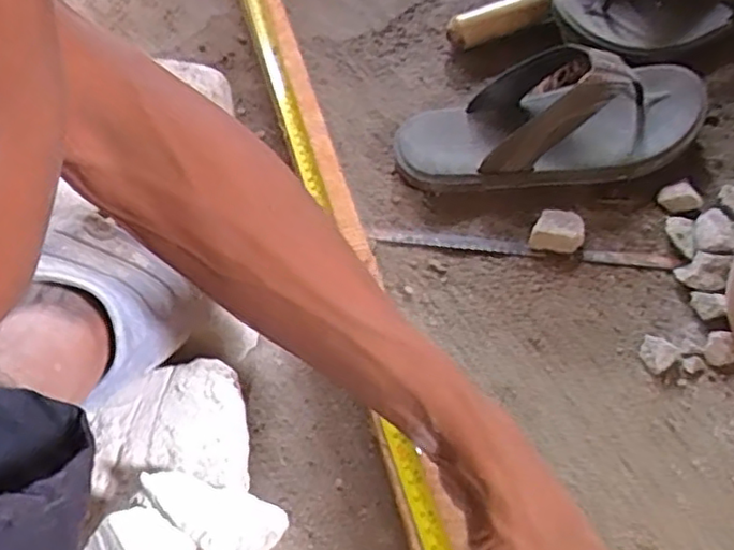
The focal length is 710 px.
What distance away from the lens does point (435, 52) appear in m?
0.738

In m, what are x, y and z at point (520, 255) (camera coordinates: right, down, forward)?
(0.127, -0.016, 0.583)

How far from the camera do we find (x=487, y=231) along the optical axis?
601mm

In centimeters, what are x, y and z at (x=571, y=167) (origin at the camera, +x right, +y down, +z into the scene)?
(17.6, -9.3, 61.1)

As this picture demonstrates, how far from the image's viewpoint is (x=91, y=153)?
11.73 inches

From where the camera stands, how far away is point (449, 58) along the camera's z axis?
28.62 inches

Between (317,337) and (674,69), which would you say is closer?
(317,337)

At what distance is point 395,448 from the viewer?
43.7cm

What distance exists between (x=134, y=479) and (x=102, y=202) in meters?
0.187

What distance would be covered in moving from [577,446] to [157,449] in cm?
28.2

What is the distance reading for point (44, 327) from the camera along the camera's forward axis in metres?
0.404

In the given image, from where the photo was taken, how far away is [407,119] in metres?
0.671

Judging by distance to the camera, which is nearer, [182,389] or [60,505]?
[60,505]

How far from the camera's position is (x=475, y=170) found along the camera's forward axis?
2.020 feet

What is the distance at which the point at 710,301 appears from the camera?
1.755 ft

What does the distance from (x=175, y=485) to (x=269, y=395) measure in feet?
0.475

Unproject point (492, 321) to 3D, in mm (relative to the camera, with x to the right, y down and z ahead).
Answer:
(98, 36, 554)

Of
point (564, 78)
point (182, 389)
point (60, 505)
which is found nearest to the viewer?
point (60, 505)

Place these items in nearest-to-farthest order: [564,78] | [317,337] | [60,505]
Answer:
[60,505], [317,337], [564,78]

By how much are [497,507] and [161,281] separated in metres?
0.248

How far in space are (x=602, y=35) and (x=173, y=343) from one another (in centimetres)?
50.3

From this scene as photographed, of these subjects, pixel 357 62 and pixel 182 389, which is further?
pixel 357 62

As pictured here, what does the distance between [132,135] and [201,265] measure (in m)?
0.063
